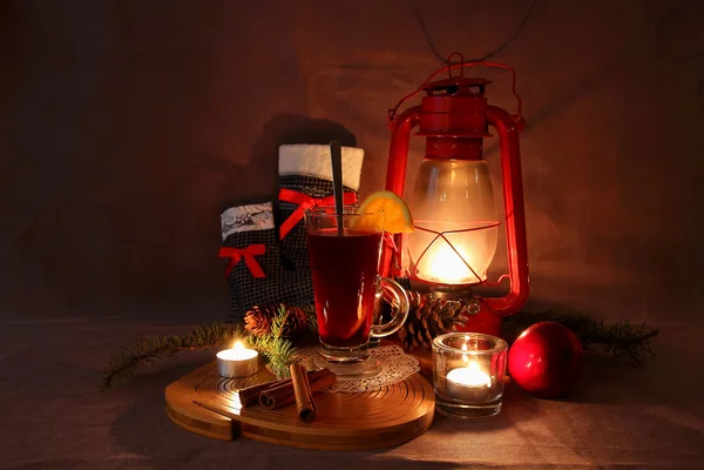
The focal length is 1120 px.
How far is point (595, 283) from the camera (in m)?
1.250
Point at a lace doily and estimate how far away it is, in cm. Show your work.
Location: (383, 378)
Endpoints: (298, 361), (419, 368)
Span in the image = √((419 - 298)² + (368 - 361)²) = 121 px
Real span ≈ 10.6 cm
Depth = focal length · real span / span in the image = 1120 · 10.6 / 121 = 98.1 cm
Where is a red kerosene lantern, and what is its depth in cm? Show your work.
Location: (460, 196)
Endpoints: (448, 58), (472, 330)
Span in the image = √((472 - 448)² + (330 - 58)²) = 273 px
Real span ≈ 26.3 cm
Depth = focal length · real span / span in the image = 1120 · 26.3 / 273 = 107.9 cm
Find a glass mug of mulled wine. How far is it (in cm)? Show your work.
Location: (350, 287)
Endpoints: (344, 208), (358, 374)
Span in the image = √((358 - 344)² + (374 - 208)²) = 167 px
Real span ≈ 14.2 cm
Depth = focal length · real span / span in the image = 1120 · 14.2 / 167 = 95.2 cm
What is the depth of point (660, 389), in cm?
101.2
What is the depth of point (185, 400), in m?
0.918
